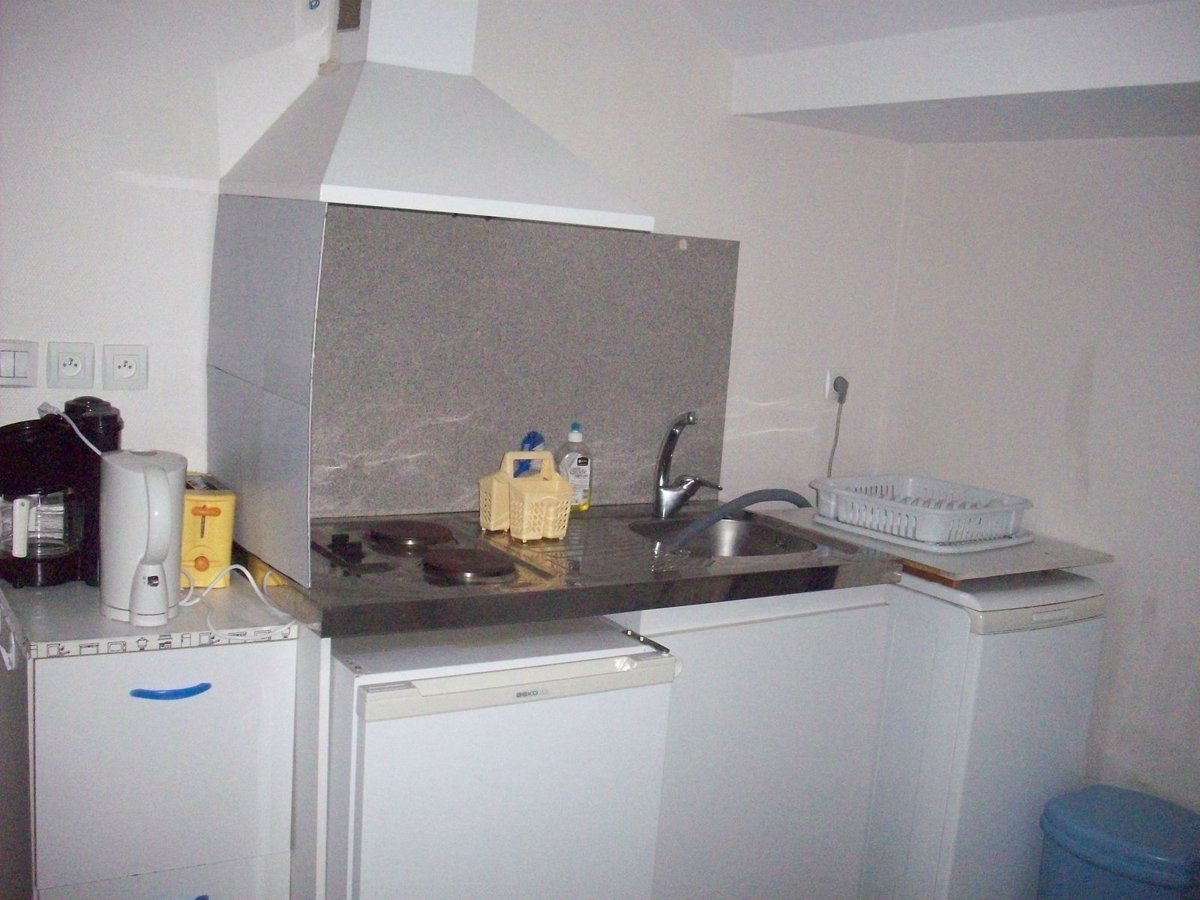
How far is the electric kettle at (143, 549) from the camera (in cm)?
203.9
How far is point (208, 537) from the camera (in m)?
2.210
